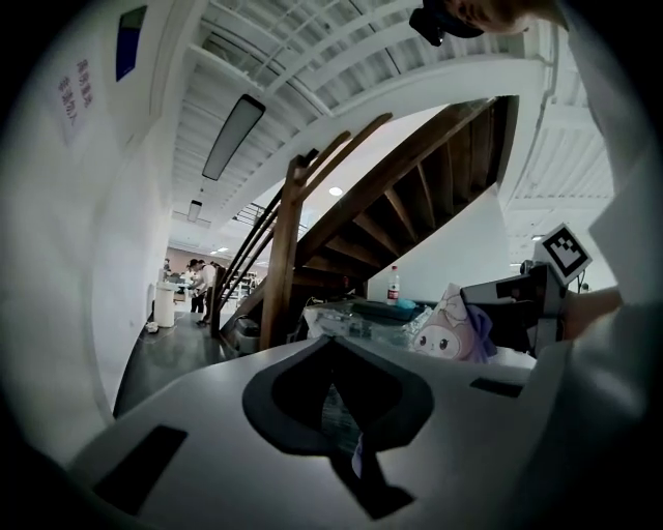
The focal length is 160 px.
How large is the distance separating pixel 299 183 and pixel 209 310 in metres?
2.98

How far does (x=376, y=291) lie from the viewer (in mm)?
2082

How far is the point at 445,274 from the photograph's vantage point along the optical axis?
1.57m

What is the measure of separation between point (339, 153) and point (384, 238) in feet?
2.88

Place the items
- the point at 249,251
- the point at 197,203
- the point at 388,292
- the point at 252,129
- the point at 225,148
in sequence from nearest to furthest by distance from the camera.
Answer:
the point at 388,292 < the point at 225,148 < the point at 252,129 < the point at 249,251 < the point at 197,203

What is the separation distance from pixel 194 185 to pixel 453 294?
3.36m

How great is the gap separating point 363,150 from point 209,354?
289.1cm

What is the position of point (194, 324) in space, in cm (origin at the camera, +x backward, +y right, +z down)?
(-253.2, -279.6, 129.9)

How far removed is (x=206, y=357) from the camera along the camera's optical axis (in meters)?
1.55

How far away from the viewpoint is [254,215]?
4.61m

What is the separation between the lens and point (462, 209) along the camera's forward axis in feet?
4.86

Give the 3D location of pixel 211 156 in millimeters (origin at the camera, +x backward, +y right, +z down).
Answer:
(-1127, -1127, -1020)

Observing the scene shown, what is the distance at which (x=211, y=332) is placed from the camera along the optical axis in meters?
2.25

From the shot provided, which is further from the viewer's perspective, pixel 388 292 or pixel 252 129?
pixel 252 129

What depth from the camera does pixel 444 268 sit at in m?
1.59

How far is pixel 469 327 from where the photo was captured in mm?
153

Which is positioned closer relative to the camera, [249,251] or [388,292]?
[388,292]

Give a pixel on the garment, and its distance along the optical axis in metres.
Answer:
(456, 326), 0.163 metres
